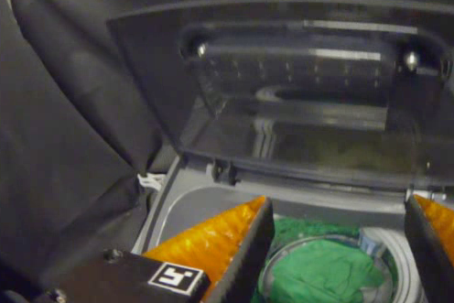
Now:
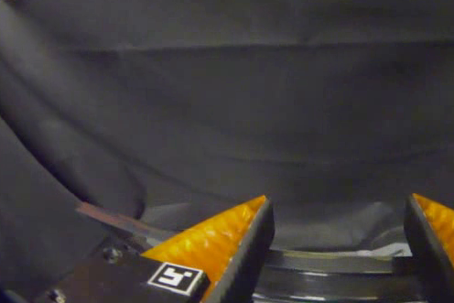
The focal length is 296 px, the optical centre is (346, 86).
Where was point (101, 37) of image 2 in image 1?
out of view
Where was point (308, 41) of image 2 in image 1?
out of view
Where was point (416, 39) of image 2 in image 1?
out of view
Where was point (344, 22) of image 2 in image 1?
out of view
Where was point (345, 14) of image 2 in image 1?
out of view
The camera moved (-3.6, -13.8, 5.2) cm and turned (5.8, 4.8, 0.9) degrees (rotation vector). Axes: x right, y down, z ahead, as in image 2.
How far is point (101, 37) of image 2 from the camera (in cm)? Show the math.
In image 1: out of view, so can't triangulate
Depth by eye ≈ 33.5 cm
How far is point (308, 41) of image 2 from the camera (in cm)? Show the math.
In image 1: out of view, so can't triangulate
Depth by eye ≈ 37.0 cm
